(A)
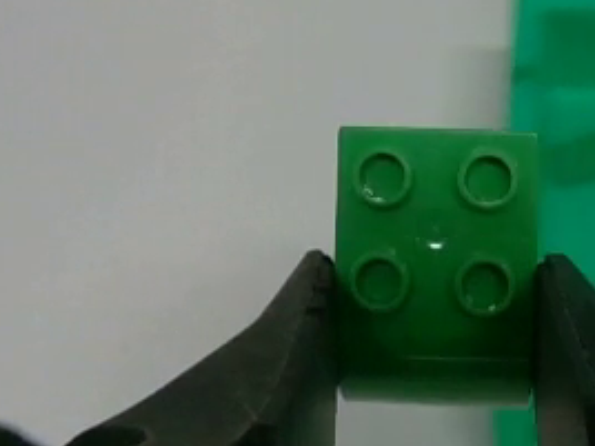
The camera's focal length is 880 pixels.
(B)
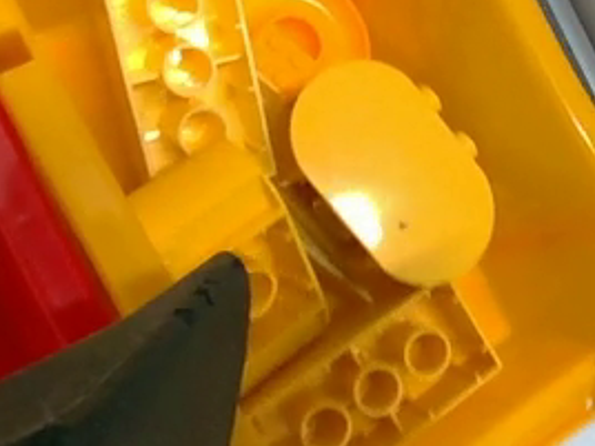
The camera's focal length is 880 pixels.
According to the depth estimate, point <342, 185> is 22 cm from the camera.
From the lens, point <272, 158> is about 22 cm away.
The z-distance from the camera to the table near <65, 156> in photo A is 45 cm.
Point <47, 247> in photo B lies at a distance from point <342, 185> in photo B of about 8 cm.
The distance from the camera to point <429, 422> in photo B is 23 cm.
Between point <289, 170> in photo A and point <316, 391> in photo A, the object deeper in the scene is point <289, 170> in photo A.
